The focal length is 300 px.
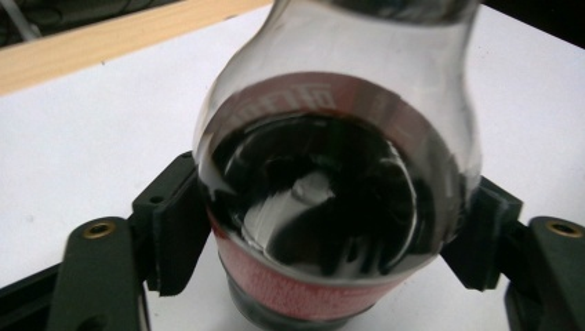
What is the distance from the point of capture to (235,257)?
74 mm

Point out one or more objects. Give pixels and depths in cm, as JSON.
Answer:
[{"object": "red label", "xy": [306, 297], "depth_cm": 7.1}]

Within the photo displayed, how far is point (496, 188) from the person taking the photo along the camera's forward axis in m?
0.078

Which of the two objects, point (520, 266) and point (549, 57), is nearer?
point (520, 266)

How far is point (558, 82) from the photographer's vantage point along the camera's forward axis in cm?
27.8

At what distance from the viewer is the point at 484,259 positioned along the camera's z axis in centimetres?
7.6

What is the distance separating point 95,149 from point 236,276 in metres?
0.153

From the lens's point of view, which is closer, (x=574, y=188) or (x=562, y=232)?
(x=562, y=232)

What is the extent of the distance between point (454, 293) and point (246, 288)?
124 mm

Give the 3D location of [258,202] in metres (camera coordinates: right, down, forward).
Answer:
(-0.008, 0.008, 0.067)

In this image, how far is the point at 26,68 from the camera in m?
0.252

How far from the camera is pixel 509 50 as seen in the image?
304 mm

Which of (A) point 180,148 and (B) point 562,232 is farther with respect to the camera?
(A) point 180,148

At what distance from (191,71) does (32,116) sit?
0.108 meters

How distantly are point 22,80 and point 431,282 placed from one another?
1.085 ft

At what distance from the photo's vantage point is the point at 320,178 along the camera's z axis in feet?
0.213

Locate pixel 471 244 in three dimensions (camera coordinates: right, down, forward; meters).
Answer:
(0.048, 0.021, 0.080)

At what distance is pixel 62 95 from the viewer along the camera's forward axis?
208 mm
